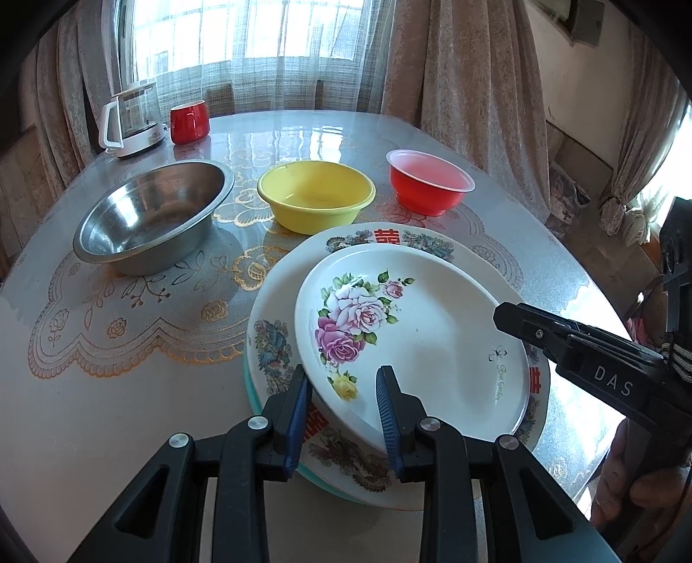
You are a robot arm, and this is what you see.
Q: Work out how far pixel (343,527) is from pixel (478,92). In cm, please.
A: Just about 112.8 cm.
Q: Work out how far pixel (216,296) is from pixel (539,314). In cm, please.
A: Just about 22.5 cm.
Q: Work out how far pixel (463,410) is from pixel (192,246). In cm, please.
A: Just about 24.7 cm.
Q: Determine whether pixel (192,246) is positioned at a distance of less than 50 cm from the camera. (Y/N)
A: Y
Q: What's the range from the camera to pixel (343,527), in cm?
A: That's 10.6 cm.
